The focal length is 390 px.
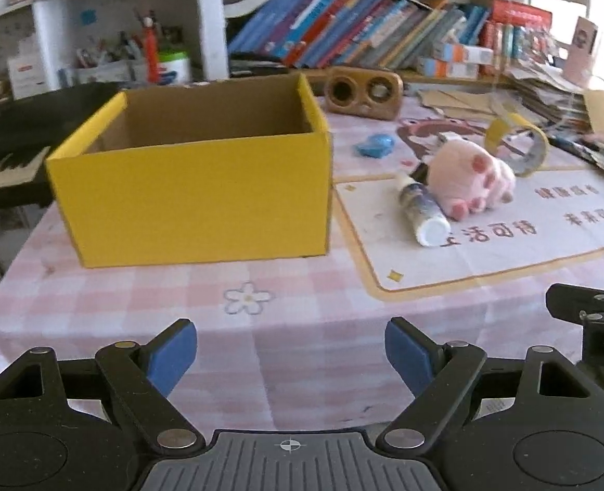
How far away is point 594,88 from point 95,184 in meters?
0.960

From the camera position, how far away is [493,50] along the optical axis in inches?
31.59

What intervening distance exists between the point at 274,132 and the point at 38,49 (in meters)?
0.679

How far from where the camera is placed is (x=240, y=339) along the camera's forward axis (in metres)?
0.293

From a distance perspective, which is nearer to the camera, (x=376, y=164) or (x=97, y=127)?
(x=97, y=127)

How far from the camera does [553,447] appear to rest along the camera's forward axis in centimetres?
5.1

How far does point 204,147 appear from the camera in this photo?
27.7 centimetres

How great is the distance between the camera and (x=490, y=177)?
1.222 feet

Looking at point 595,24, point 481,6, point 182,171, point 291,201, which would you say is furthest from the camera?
point 481,6

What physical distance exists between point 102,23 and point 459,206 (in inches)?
39.74

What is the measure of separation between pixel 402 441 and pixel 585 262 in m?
0.401

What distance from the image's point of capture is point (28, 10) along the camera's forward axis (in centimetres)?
75.2

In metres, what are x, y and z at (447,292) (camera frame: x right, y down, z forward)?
(0.125, 0.041, 0.316)

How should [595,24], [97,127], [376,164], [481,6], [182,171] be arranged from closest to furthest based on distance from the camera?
1. [182,171]
2. [97,127]
3. [376,164]
4. [595,24]
5. [481,6]

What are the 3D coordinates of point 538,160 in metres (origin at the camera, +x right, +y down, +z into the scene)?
(0.340, -0.118, 0.473)

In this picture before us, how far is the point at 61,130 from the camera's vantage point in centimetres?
57.9

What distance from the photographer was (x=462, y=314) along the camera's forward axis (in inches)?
12.12

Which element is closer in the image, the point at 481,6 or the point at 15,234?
the point at 481,6

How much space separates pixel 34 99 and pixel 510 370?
941 mm

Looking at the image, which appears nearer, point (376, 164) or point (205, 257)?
point (205, 257)

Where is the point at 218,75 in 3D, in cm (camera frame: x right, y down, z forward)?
(-16.8, -34.3, 72.1)

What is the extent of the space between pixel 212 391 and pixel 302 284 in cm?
12.8

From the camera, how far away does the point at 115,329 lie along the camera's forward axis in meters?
0.283
